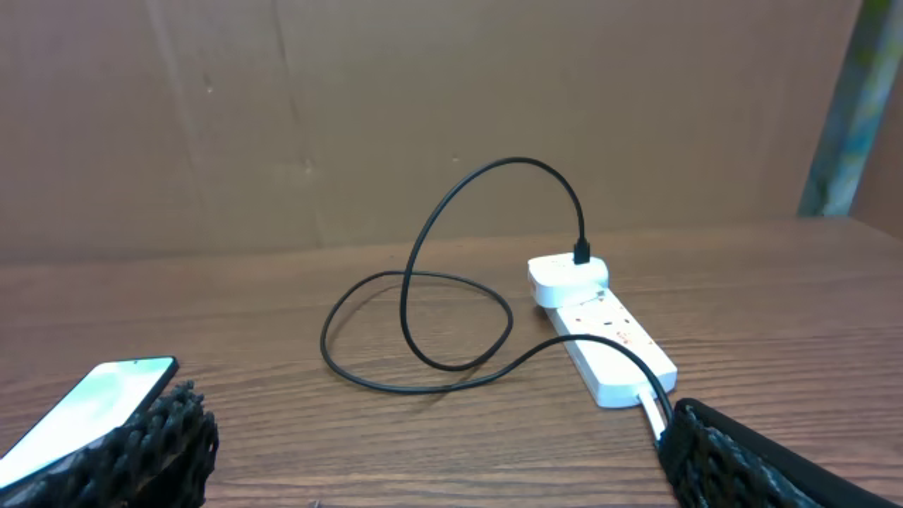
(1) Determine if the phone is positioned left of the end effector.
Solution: yes
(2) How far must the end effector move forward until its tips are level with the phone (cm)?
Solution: 22.6
